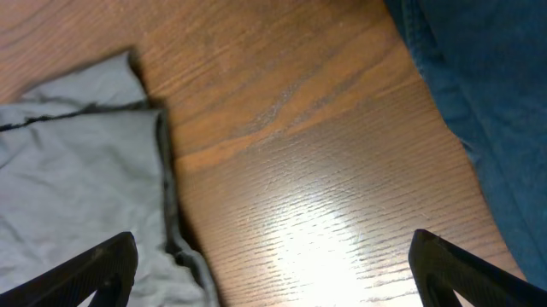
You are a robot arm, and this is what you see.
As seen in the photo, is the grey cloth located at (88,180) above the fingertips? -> Yes.
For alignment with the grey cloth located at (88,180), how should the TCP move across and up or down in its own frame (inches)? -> 7.8 in left, 3.1 in down.
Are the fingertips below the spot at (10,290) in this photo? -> No.
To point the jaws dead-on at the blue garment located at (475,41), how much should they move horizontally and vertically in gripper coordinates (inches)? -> 4.9 in right, 2.5 in up.
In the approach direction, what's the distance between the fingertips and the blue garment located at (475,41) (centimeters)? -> 11.2 cm.
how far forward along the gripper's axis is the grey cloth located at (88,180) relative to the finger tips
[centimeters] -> 18.3 cm.
